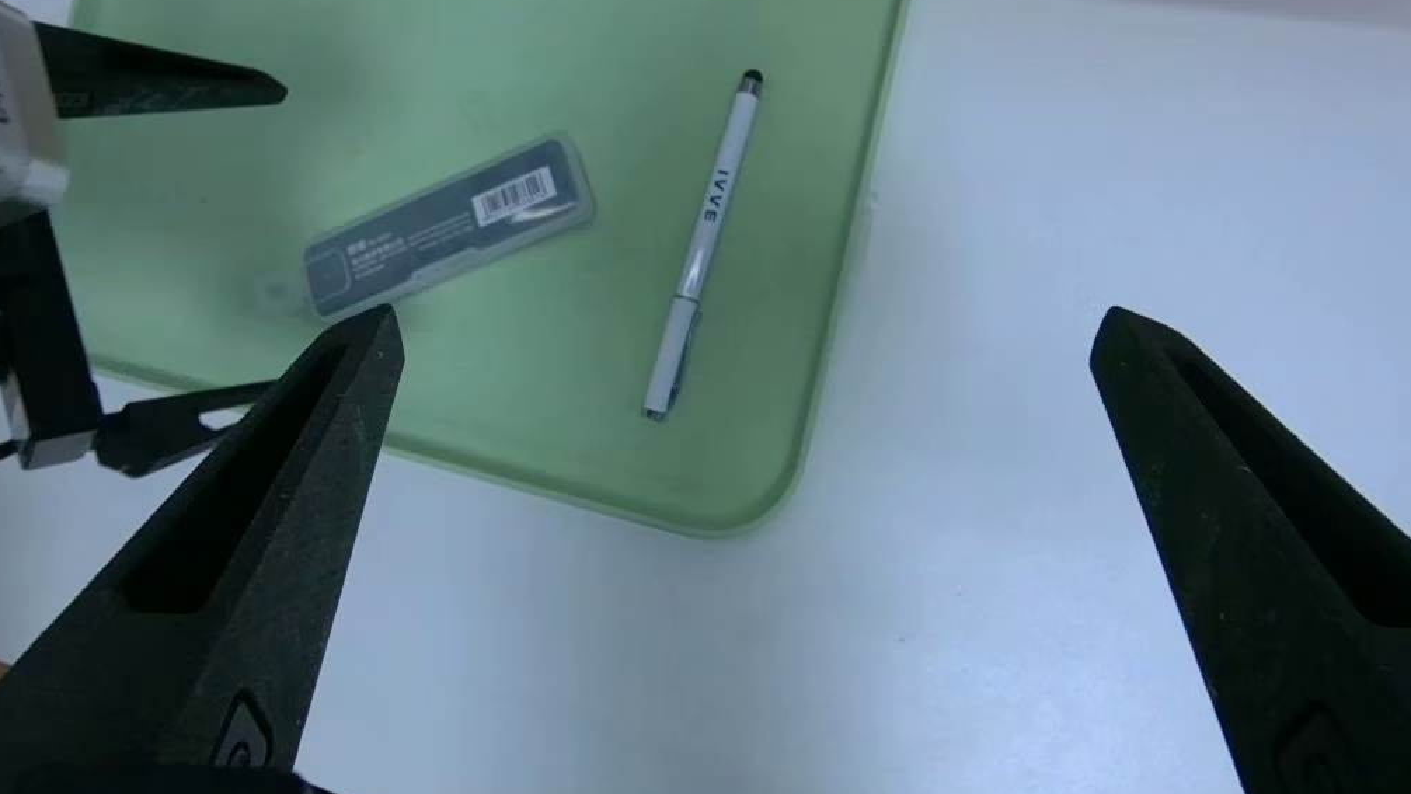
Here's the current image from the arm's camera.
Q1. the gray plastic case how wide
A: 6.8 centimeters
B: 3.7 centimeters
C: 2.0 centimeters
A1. B: 3.7 centimeters

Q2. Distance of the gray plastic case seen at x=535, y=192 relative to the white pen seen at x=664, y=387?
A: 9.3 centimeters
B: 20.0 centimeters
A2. A: 9.3 centimeters

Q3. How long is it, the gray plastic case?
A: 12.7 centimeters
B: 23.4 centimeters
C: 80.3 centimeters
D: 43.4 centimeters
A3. A: 12.7 centimeters

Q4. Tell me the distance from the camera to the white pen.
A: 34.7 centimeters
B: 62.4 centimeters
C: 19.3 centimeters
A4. A: 34.7 centimeters

